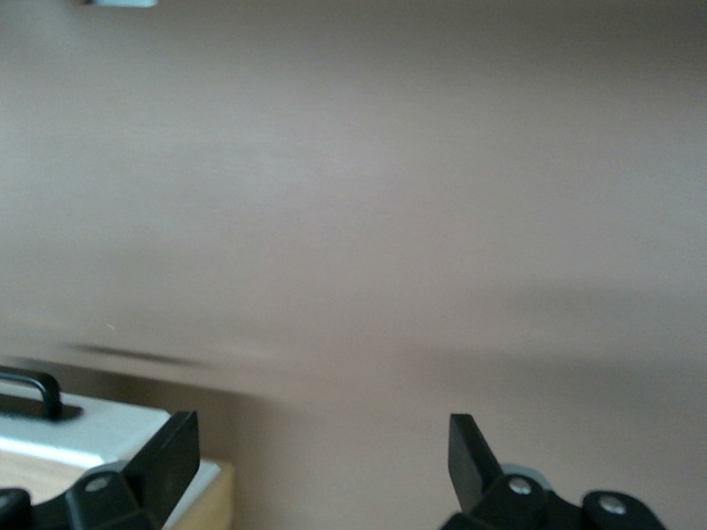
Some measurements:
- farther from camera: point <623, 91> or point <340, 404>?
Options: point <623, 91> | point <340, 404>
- point <340, 404>
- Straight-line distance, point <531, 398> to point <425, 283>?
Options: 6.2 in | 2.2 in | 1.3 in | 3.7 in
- 6.2 in
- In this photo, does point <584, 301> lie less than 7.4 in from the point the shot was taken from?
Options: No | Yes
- No
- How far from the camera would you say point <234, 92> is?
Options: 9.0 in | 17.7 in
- 17.7 in
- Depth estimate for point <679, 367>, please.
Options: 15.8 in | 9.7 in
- 15.8 in
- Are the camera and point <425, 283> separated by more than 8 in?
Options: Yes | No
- Yes
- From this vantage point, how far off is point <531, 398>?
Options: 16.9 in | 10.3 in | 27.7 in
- 16.9 in
